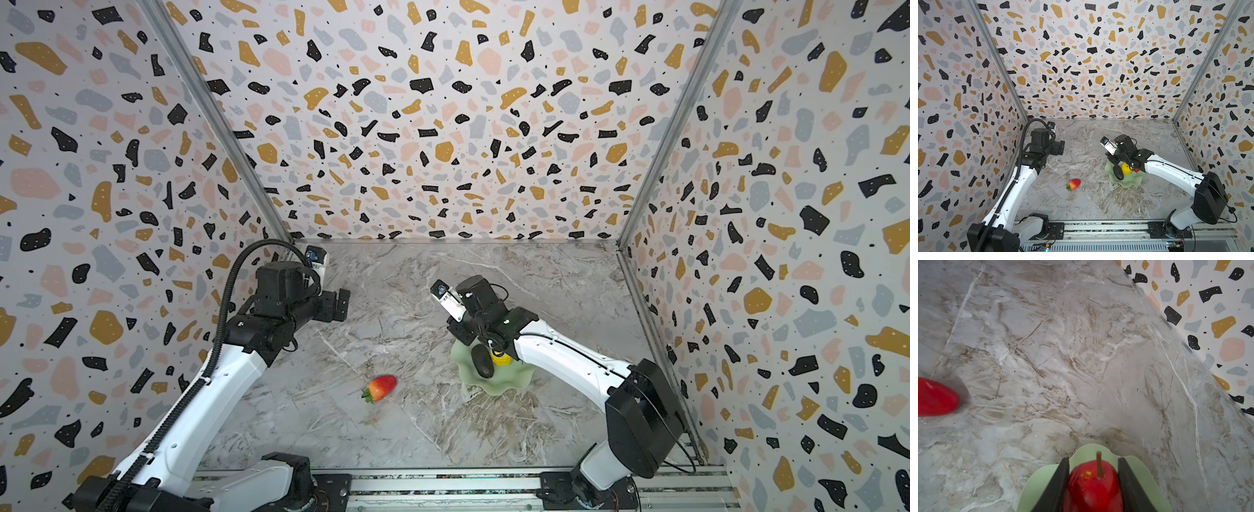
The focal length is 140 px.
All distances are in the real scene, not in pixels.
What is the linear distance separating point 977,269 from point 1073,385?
31.7 cm

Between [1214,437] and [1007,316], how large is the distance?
52.6 centimetres

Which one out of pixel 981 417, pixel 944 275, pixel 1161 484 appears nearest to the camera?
pixel 981 417

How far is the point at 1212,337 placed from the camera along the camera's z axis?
364mm

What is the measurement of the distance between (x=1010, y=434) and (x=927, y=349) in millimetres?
195

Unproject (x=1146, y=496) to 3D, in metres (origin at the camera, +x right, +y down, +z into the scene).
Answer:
(0.027, 0.046, 0.062)

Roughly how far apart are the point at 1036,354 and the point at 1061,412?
0.12 metres

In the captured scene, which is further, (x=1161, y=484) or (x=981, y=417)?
(x=1161, y=484)

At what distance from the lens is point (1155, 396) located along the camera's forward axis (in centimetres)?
31.8

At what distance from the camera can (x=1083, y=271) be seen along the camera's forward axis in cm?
39.0

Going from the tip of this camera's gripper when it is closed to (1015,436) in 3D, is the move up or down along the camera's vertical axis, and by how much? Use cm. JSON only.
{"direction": "down", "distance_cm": 2.8}

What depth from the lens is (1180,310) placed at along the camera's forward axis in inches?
15.47

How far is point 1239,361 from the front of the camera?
1.127ft

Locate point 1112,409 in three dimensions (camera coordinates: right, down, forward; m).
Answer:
(0.054, 0.045, 0.286)

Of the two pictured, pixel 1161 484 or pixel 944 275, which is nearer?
pixel 1161 484

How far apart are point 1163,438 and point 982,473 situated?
32.2 cm

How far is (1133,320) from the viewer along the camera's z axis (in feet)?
1.24

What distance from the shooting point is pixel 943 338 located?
261 mm

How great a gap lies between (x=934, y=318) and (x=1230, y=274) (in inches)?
23.37

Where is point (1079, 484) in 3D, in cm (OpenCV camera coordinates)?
(-0.3, 4.8, 7.4)

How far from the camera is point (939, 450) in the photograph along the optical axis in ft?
0.70

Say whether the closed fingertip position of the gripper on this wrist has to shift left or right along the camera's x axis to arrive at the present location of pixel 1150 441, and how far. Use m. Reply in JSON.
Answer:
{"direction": "right", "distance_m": 0.128}

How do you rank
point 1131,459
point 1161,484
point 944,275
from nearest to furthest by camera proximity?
point 1131,459, point 1161,484, point 944,275

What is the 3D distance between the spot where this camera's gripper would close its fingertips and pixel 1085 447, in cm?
10.7

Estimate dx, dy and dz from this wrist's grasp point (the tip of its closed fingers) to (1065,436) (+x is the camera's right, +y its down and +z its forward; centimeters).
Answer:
(-3.9, 3.5, 15.8)

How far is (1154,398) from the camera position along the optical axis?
0.32 m

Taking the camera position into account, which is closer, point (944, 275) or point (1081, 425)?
point (1081, 425)
